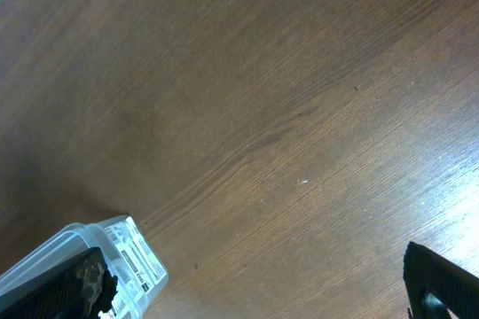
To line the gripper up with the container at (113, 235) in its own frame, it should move 6.1 inches left and 6.0 inches down.
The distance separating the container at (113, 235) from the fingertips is 11.6 inches.
